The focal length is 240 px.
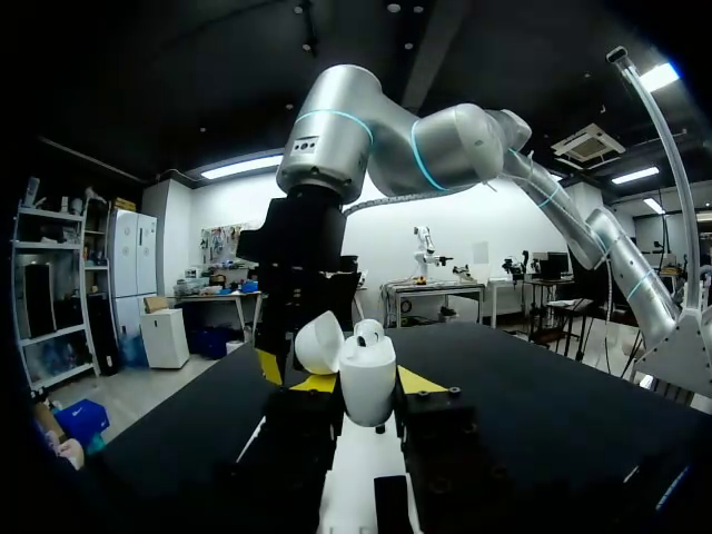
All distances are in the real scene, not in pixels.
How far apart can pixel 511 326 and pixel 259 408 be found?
3.904 meters

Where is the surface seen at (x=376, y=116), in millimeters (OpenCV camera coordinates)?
(5, -182, 215)

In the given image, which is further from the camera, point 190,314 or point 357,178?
point 190,314

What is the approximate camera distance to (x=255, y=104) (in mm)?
2144

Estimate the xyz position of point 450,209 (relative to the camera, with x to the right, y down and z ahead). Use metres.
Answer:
(1.133, -1.028, 3.193)

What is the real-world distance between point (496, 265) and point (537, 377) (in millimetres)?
3358

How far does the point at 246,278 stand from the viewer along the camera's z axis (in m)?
2.967

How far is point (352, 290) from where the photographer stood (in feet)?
7.112

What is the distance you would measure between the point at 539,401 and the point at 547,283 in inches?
100.21

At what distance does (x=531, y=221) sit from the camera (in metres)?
3.274

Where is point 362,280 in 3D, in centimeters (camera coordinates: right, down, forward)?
(-12.8, 1.0, 295.5)

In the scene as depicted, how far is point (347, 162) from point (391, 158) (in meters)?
0.071

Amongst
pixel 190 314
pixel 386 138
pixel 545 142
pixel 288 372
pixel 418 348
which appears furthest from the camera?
pixel 545 142

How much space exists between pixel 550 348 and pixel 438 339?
8.190ft

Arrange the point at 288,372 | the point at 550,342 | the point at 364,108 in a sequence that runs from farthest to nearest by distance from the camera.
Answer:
1. the point at 550,342
2. the point at 288,372
3. the point at 364,108

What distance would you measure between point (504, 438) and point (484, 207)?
12.075 feet

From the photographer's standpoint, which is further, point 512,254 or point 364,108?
point 512,254

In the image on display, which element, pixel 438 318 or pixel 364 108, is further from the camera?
pixel 438 318

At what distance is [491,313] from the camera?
307.4 cm

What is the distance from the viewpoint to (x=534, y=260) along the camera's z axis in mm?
2776

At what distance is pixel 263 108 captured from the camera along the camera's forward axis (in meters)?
2.260

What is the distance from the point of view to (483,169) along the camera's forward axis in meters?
0.221

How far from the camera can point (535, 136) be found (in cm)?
271.7
